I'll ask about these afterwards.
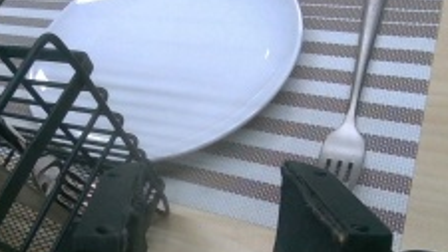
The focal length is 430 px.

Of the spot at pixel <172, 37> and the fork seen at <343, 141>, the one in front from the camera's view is the fork seen at <343, 141>.
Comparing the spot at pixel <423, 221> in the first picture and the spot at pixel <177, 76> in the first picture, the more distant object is the spot at pixel <177, 76> in the first picture.
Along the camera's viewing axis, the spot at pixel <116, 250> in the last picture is 3 inches out.
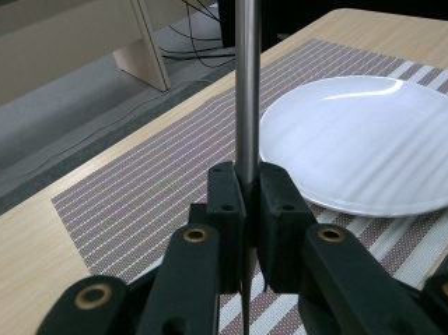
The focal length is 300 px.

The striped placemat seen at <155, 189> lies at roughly 12 inches from the camera.
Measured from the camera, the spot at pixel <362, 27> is 19 inches away.
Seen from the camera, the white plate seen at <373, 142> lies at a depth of 12 inches.
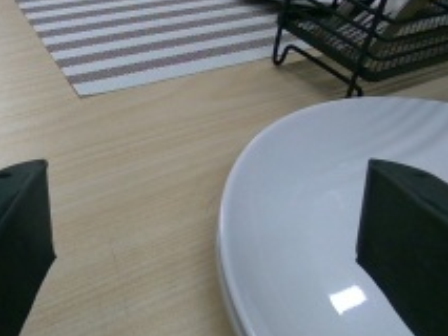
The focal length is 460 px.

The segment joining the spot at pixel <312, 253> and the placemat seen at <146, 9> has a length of 10 inches.
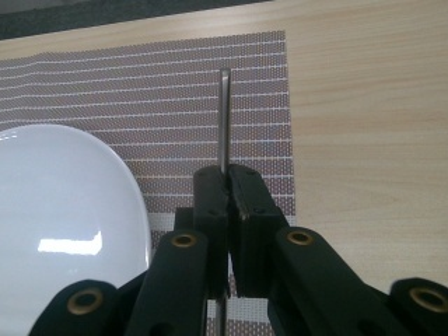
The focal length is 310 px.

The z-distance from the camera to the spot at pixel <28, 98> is 10 inches.
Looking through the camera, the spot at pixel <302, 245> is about 3 inches away.
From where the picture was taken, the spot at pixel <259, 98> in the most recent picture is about 9 inches away.
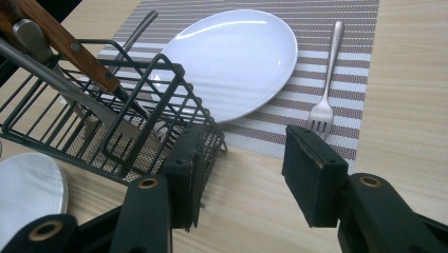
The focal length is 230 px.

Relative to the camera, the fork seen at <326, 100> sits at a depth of 10 inches.
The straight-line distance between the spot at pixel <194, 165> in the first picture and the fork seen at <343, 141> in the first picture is 3 inches.
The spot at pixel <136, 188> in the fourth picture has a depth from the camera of 7 inches.
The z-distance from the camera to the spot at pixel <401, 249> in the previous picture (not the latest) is 6 inches.
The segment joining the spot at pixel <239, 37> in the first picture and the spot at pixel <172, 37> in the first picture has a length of 2 inches.
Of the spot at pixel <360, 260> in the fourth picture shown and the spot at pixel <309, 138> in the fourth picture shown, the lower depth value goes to the spot at pixel <360, 260> in the fourth picture shown.
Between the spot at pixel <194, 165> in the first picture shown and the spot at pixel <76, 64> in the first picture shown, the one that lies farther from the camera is the spot at pixel <194, 165> in the first picture shown.
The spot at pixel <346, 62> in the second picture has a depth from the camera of 17 inches.
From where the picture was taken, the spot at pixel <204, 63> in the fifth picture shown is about 13 inches away.
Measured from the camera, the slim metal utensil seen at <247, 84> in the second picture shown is 3 inches away.
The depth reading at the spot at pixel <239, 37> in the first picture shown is 13 inches.
